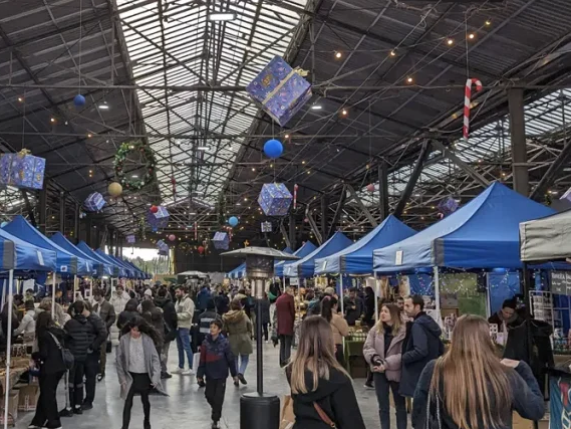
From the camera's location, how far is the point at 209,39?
15.7 meters

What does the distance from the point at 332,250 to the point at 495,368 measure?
14.4m

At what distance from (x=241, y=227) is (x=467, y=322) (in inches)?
1811

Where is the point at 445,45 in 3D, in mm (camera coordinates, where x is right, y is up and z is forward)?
(2794, 2992, 12554)

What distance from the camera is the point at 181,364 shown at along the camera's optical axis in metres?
13.5

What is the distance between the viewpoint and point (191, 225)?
4215cm

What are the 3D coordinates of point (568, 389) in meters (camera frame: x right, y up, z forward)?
(1.93, -1.21, 5.05)

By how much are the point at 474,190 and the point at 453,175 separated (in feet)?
11.4

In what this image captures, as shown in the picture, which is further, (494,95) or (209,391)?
(494,95)

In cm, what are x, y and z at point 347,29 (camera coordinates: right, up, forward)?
(111, 336, 1265)

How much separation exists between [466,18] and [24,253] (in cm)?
745

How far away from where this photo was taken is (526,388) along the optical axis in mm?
3185

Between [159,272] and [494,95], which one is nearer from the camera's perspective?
[494,95]

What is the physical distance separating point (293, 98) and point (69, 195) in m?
21.3

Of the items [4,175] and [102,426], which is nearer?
[102,426]

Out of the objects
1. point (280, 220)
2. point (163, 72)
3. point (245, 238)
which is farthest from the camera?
point (245, 238)

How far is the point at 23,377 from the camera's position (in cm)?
939

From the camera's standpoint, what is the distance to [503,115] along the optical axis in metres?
15.2

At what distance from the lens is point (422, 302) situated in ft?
21.0

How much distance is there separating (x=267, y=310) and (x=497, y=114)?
821 cm

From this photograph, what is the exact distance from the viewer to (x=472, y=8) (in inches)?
424

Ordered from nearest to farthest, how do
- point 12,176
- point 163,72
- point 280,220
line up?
1. point 12,176
2. point 163,72
3. point 280,220

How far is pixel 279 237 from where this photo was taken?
5102 centimetres
